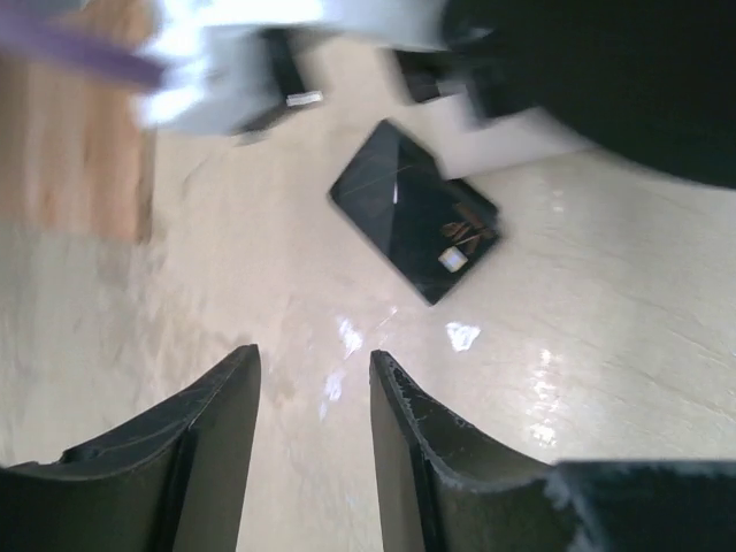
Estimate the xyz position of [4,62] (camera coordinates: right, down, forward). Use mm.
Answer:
(-318, -186, 410)

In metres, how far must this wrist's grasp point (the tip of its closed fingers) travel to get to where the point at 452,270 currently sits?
0.137

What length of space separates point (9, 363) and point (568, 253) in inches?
20.21

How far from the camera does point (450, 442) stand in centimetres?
8.1

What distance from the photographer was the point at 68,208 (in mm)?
389

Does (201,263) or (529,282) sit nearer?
(529,282)

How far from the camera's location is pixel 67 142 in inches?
15.03

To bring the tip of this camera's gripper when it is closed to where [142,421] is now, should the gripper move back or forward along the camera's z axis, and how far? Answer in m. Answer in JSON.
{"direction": "back", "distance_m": 0.061}

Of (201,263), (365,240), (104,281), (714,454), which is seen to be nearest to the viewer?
(714,454)

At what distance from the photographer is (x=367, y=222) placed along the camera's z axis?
285 mm

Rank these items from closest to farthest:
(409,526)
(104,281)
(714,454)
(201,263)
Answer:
1. (409,526)
2. (714,454)
3. (201,263)
4. (104,281)

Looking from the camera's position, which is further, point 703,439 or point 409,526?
point 703,439

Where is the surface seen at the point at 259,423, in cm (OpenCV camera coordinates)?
(-7.7, 10.4, 34.2)

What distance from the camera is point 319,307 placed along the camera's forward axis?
1.029ft

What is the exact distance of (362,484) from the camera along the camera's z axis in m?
0.312

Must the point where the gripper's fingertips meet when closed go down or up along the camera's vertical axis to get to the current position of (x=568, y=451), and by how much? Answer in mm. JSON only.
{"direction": "down", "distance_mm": 65}

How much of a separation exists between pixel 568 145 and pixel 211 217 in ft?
0.761

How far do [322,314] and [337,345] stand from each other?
0.071ft

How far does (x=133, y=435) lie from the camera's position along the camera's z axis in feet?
0.259

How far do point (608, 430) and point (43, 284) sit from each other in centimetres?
46.0

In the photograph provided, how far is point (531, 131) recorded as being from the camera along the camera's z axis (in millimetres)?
253

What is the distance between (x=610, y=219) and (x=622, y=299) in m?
0.039

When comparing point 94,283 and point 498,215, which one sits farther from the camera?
point 94,283

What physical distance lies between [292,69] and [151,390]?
0.341 metres

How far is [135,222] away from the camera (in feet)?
1.180

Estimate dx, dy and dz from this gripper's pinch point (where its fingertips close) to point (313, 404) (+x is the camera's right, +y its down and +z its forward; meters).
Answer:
(-0.020, 0.059, 0.175)

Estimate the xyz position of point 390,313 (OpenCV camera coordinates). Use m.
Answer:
(0.013, 0.022, 0.294)
